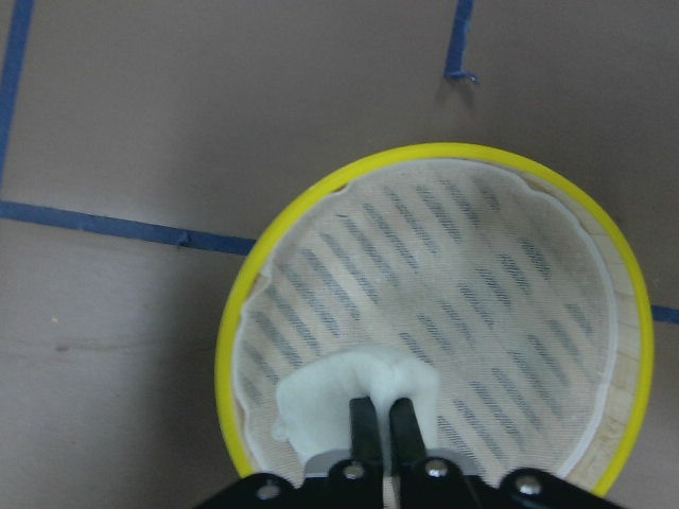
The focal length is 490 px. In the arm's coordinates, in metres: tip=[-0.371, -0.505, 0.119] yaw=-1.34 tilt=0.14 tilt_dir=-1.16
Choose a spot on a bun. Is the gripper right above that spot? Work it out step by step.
Bun: pixel (317, 407)
Spot straight below the gripper: (343, 356)
Offset right in the image ≈ -0.019 m
Offset up in the image ≈ 0.003 m
Image right, in the arm's axes = (cos(yaw), sin(yaw)) = (cos(-1.34), sin(-1.34)) = (0.229, -0.973)
Image up, in the arm's axes = (-sin(yaw), cos(yaw)) = (0.973, 0.229)
Move = offset right × image right + offset up × image up = -0.019 × (0.229, -0.973) + 0.003 × (0.973, 0.229) = (-0.001, 0.019) m
Target = tip + move = (-0.371, -0.505) + (-0.001, 0.019) = (-0.372, -0.486) m
Distance to move = √((-0.001)² + 0.019²) = 0.019 m
Lined up (within 0.02 m)? 0.019 < 0.02, so yes
